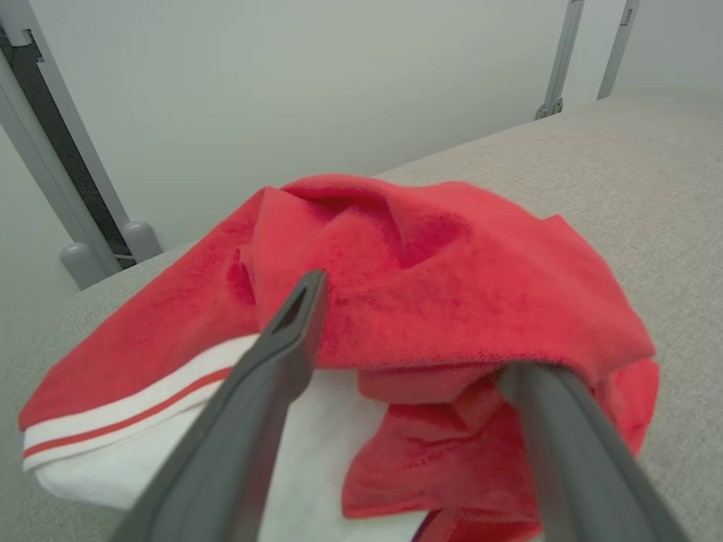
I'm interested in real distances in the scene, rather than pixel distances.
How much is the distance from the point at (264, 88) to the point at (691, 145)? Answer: 60.6 centimeters
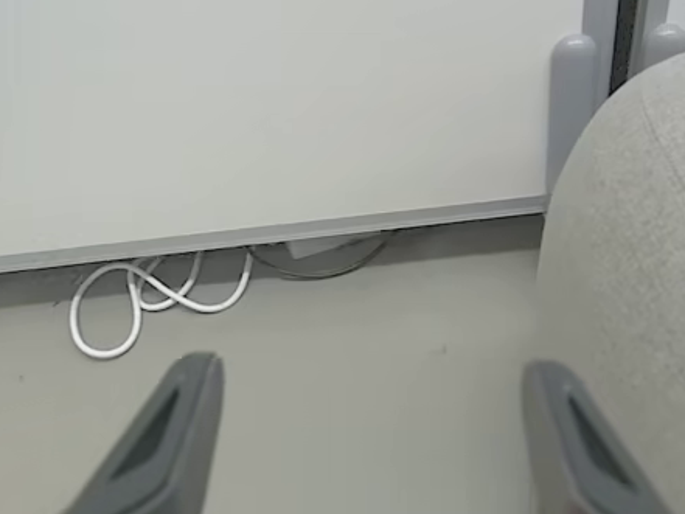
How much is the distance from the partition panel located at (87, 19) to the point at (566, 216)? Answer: 45.4 centimeters
